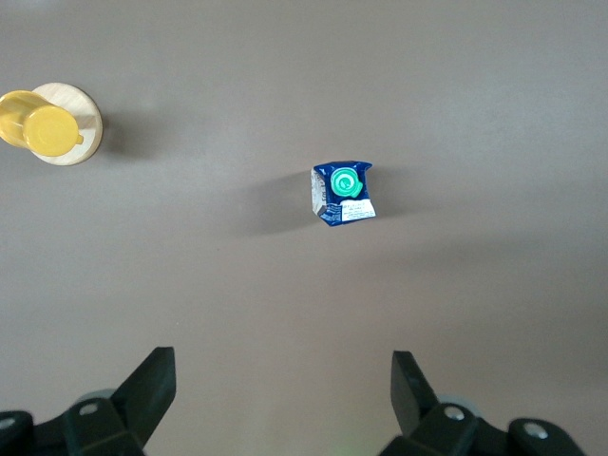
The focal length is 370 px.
What's the z-distance of the spot at pixel 447,213 from the camera (mm)?
623

Quick one: depth of the spot at pixel 455,55 (mm)?
588

What's the camera's distance to the spot at pixel 493,352 (mm)?
658

